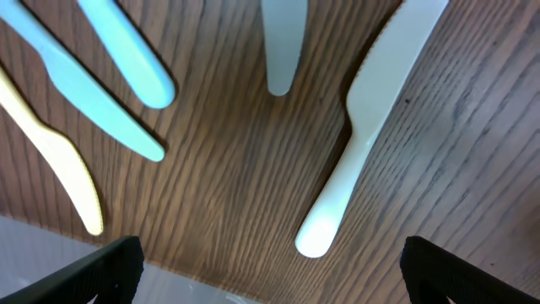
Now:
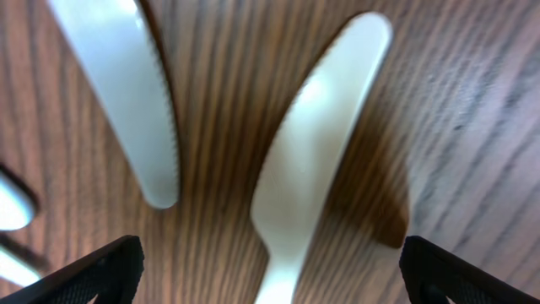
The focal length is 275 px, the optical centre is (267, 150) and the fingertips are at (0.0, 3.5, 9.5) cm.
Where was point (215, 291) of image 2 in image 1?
[298, 171]
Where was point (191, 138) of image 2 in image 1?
[312, 41]
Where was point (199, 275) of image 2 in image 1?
[287, 157]
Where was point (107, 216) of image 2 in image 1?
[228, 104]
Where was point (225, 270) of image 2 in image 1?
[309, 153]
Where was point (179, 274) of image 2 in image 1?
[272, 156]
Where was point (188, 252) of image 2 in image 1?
[284, 137]
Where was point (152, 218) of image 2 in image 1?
[264, 106]
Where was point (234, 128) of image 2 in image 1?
[344, 34]
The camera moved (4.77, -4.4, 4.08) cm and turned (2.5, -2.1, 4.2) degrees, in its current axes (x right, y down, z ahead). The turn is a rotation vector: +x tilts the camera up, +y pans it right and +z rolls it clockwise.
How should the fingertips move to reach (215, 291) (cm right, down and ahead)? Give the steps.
Match in image 1: (298, 171)
Lens distortion: small
With the camera's turn undone = (298, 171) rotated by (-2.5, 2.1, -4.2) degrees = (310, 181)
Shift in y = 181 - 291 = -110 px
Pixels from centre = 181 - 150 = 31 px
Depth = (focal length × move down - pixels from centre × move ahead) / shift = (275 × (-4.4) - 31 × 4.08) / (-110) = (-1210 - 126.48) / (-110) = -1336.48 / (-110) = 12.1 cm
Right of the camera = (x - centre x) × depth / focal length = (215 - 267) × 12.1 / 275 = -2.3 cm
Down from the camera = (y - centre y) × depth / focal length = (291 - 150) × 12.1 / 275 = 6.2 cm
From the fingertips = (right, down, depth) - fingertips = (-2.3, 6.2, 12.1) - (0.0, 3.5, 9.5) = (-2.3, 2.7, 2.6) cm
Between the fingers? no
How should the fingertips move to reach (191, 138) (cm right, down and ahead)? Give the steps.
Match in image 1: (312, 41)
Lens distortion: small
With the camera's turn undone = (312, 41) rotated by (-2.5, 2.1, -4.2) degrees = (314, 51)
Shift in x = 314 - 191 = 123 px
Pixels from centre = 314 - 267 = 47 px
Depth = (focal length × move right - pixels from centre × move ahead) / shift = (275 × 4.77 - 47 × 4.08) / 123 = (1311.75 - 191.76) / 123 = 1119.99 / 123 = 9.1 cm
Right of the camera = (x - centre x) × depth / focal length = (191 - 267) × 9.1 / 275 = -2.5 cm
Down from the camera = (y - centre y) × depth / focal length = (138 - 150) × 9.1 / 275 = -0.4 cm
From the fingertips = (right, down, depth) - fingertips = (-2.5, -0.4, 9.1) - (0.0, 3.5, 9.5) = (-2.5, -3.9, -0.4) cm
Between the fingers? no
